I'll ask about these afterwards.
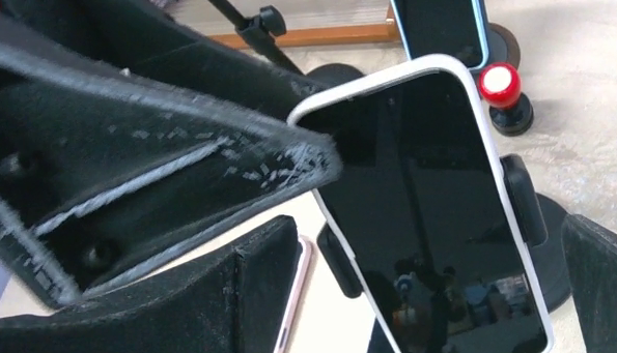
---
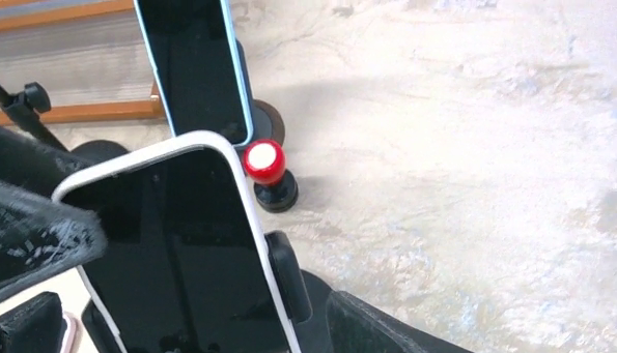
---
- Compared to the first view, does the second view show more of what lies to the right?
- yes
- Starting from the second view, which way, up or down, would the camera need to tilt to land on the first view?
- down
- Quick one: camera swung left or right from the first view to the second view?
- right
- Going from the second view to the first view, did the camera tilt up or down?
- down
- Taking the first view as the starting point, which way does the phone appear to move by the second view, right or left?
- left
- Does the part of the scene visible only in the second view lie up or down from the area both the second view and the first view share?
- up
